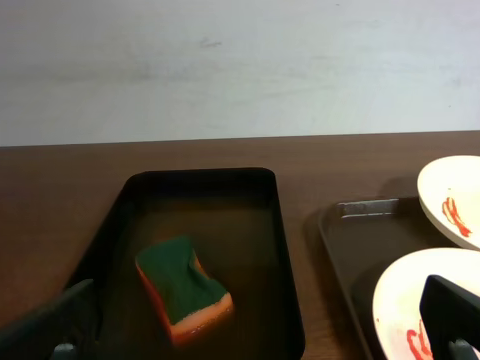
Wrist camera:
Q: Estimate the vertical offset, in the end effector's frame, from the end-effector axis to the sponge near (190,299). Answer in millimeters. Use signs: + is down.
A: 135
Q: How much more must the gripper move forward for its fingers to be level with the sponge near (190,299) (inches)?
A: 5.0
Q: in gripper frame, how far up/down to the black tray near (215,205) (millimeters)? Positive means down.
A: 144
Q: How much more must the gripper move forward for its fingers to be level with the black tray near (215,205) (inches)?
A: 11.7
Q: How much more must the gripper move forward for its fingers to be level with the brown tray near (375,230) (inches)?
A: 9.8
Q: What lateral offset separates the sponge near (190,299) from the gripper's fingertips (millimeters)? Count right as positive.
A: -60
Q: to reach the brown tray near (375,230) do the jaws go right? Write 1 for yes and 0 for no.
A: 1
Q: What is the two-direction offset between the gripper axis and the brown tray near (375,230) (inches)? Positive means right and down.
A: 5.2, 5.9
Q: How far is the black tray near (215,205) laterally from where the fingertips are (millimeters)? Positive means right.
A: -63
